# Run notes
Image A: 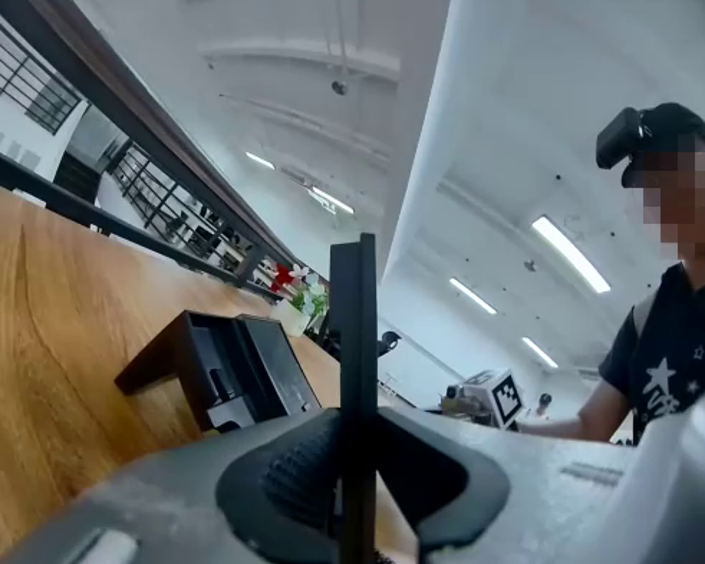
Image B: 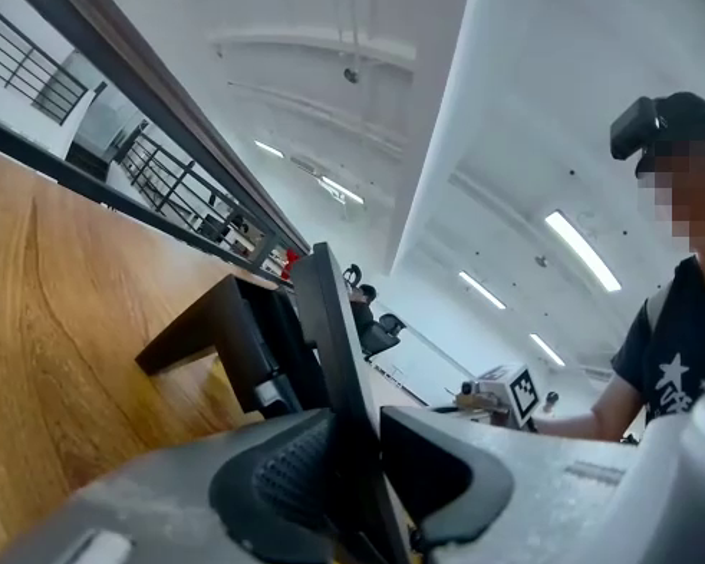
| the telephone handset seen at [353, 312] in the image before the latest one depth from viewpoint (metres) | 0.10 |
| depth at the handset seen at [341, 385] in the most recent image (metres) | 0.10 |
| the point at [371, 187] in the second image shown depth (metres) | 4.79 |
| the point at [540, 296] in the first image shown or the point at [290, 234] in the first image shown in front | point at [540, 296] in the first image shown |
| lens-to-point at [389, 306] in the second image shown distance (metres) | 5.33 |
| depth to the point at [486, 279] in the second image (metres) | 4.68 |
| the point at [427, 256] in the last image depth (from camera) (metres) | 5.47 |
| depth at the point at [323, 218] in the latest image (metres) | 5.76 |
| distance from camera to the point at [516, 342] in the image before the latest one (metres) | 5.12 |
